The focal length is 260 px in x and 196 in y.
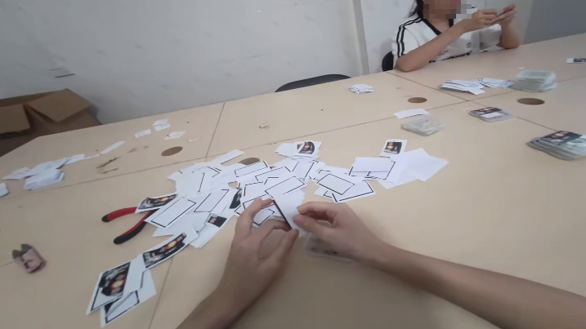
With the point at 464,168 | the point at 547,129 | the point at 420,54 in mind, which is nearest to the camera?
the point at 464,168

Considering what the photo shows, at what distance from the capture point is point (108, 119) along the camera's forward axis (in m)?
2.168

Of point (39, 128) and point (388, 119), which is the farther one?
point (39, 128)

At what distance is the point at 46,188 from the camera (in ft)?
2.322

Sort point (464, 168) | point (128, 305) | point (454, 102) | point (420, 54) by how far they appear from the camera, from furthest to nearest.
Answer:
1. point (420, 54)
2. point (454, 102)
3. point (464, 168)
4. point (128, 305)

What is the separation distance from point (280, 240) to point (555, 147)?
1.572 ft

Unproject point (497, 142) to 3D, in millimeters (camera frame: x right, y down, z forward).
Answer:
(398, -54, 465)

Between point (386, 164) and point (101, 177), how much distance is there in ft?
2.193

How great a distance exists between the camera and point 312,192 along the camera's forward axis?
1.517 ft

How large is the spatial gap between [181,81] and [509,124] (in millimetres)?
1993

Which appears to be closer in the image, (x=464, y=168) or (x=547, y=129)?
(x=464, y=168)

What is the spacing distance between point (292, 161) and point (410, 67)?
2.759ft

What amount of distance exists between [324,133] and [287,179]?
219 mm

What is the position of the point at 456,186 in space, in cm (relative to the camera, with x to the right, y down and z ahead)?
(25.9, 4.6, 40.3)

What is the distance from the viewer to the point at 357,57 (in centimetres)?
193.4

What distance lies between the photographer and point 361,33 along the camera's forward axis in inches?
69.67

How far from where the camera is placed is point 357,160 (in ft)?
1.651

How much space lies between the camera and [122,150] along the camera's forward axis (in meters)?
0.813

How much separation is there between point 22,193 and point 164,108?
1537mm

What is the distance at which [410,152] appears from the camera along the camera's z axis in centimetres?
49.3

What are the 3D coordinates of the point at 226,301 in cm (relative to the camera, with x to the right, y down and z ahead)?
(-6.2, 17.0, 30.0)

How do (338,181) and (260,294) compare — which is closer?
(260,294)

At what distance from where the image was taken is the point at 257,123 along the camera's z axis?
2.540 feet
